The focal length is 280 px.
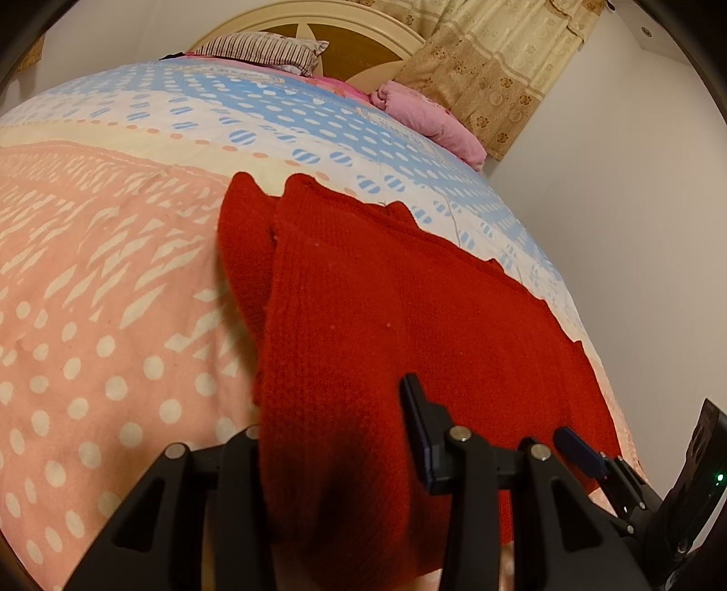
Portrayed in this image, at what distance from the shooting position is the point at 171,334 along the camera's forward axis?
0.100 metres

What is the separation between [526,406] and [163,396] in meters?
0.213

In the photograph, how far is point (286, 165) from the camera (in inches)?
9.34

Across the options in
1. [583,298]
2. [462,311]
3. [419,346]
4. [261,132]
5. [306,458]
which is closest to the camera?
[306,458]

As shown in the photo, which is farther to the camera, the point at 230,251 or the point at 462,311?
the point at 462,311

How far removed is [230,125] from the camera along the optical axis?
25.1 cm

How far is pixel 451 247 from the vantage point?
0.252 metres

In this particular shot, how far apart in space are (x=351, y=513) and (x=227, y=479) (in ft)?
0.123

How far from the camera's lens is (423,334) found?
16.2 centimetres

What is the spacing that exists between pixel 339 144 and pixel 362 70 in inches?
50.29

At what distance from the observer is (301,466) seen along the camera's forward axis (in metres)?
0.067

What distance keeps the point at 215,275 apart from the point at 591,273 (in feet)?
5.552

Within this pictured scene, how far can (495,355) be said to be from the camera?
181 mm

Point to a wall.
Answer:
(614, 227)

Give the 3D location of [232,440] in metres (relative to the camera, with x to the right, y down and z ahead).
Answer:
(-0.036, 0.039, 0.071)

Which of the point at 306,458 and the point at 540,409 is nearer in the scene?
the point at 306,458

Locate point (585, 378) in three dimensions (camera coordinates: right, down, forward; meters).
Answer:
(0.282, 0.084, 0.247)

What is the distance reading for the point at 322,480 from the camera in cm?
6.8
